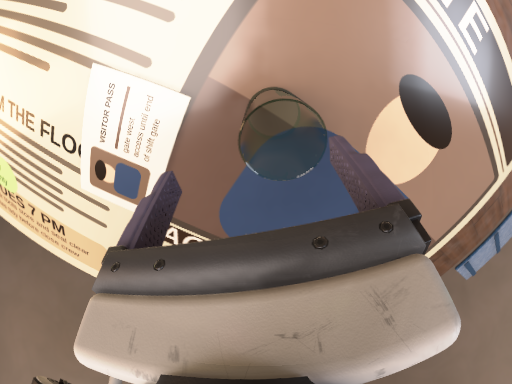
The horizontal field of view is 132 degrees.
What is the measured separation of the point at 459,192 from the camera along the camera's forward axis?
336 mm

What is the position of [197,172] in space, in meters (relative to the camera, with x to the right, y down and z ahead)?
(-0.082, -0.027, 0.302)

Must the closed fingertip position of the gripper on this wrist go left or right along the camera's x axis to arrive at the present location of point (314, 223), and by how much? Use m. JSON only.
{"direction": "right", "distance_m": 0.022}

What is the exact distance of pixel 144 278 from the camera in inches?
2.40

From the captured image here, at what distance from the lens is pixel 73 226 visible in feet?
1.21

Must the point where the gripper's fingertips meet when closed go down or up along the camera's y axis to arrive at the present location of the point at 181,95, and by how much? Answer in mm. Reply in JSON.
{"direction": "up", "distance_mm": 95}

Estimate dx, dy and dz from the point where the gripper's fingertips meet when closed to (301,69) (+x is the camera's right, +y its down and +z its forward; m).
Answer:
(0.056, -0.121, 0.072)

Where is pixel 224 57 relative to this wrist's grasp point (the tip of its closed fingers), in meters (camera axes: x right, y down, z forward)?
(-0.031, -0.131, 0.062)

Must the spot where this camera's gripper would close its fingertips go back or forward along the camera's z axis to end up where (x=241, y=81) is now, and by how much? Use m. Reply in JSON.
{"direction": "forward", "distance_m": 0.080}

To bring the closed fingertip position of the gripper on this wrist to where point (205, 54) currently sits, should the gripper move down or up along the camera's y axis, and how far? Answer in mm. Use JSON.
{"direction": "up", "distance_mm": 135}

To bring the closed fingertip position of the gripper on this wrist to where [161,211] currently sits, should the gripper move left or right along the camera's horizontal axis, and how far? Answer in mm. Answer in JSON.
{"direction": "left", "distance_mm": 53}

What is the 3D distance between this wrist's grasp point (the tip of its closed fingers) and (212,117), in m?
0.14

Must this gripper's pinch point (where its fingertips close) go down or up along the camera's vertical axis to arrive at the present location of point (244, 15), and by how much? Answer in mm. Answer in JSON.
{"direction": "up", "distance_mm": 171}

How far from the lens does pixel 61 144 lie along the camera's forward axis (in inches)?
10.19

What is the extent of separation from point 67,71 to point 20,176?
0.30 metres

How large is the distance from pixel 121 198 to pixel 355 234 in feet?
1.20

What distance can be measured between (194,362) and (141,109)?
0.918 ft

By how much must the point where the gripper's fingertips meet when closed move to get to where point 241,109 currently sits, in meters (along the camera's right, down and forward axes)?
(-0.014, -0.080, 0.100)

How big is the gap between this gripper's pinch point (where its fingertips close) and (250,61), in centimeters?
14.3

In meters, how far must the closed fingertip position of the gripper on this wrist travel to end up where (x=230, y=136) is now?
0.13
